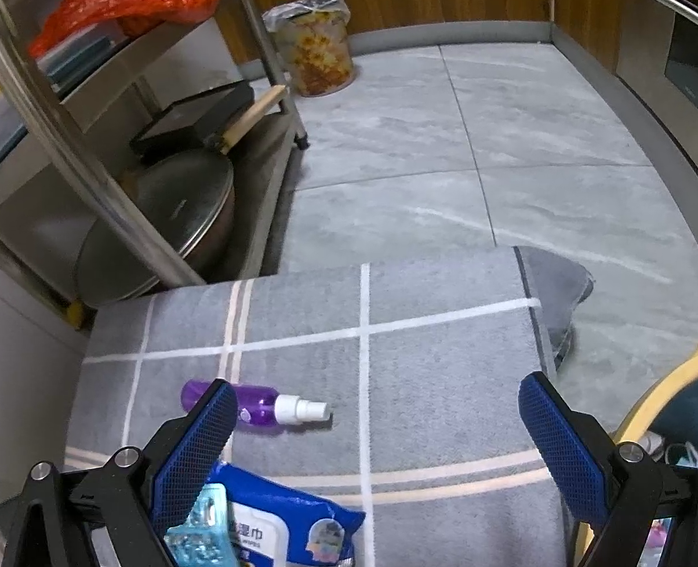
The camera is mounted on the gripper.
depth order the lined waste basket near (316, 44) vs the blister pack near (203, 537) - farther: The lined waste basket.
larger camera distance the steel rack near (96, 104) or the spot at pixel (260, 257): The spot at pixel (260, 257).
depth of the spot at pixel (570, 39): 79.2 centimetres.
